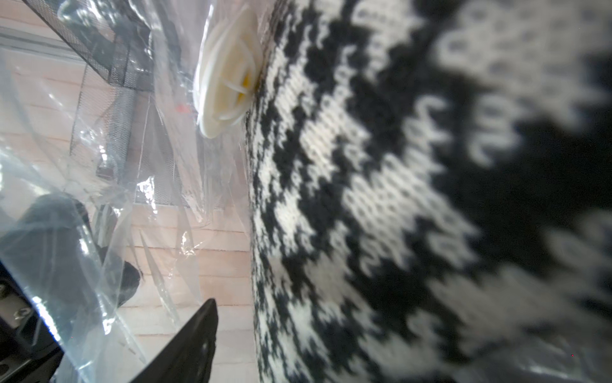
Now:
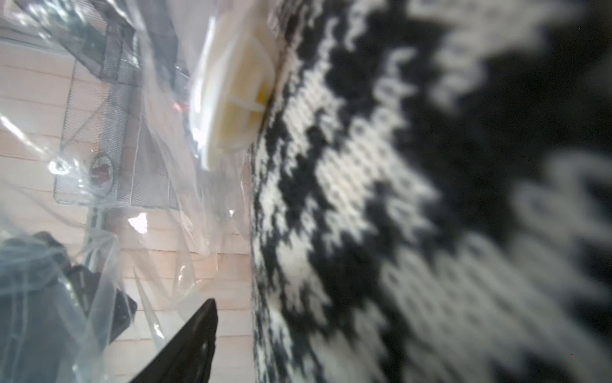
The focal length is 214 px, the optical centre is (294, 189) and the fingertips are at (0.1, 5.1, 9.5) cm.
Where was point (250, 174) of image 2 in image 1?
[248, 161]
